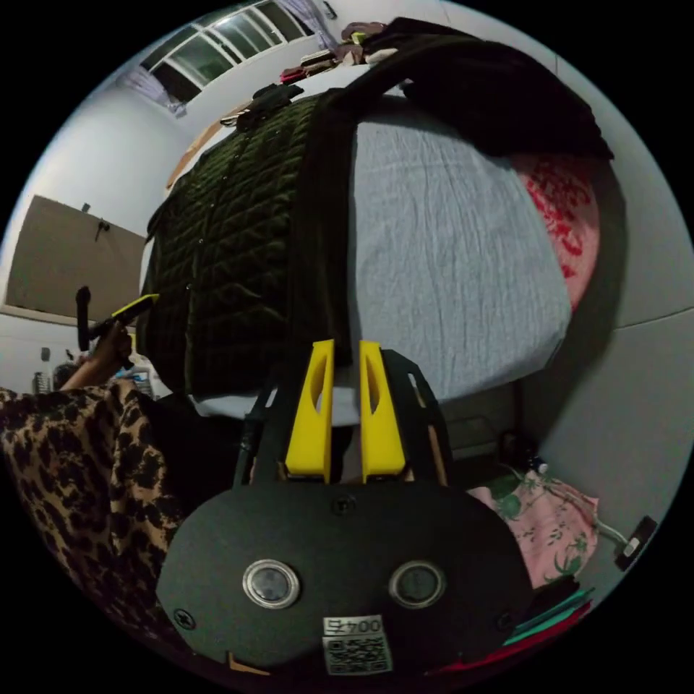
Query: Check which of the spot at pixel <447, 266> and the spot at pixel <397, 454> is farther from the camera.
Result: The spot at pixel <447, 266> sits farther back.
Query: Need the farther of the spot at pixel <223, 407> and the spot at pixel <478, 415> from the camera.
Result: I think the spot at pixel <478, 415>.
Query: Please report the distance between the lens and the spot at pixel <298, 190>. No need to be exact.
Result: Roughly 9 in.
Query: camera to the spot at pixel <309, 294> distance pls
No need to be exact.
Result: Looks like 8 in.
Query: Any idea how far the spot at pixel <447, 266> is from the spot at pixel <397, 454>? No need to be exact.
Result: Straight line: 8 in.
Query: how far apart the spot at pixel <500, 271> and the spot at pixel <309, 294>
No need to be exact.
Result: Somewhere around 8 in.
